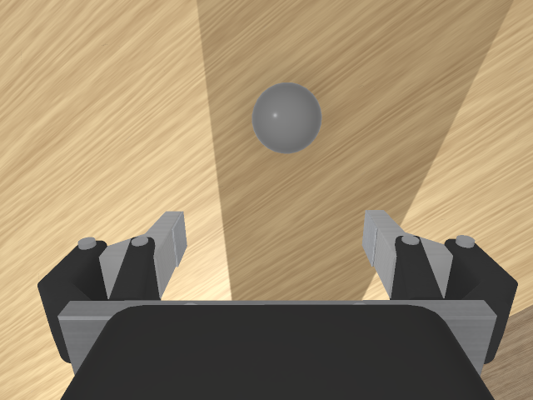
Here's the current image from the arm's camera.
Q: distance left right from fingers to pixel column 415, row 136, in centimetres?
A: 15 to the right
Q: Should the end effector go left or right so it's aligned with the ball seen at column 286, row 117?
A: right
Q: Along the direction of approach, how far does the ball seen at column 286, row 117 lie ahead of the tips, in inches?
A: 8
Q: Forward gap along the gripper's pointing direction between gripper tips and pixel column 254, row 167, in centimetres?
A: 27
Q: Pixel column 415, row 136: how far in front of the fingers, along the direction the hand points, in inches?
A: 11
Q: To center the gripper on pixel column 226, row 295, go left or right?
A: left
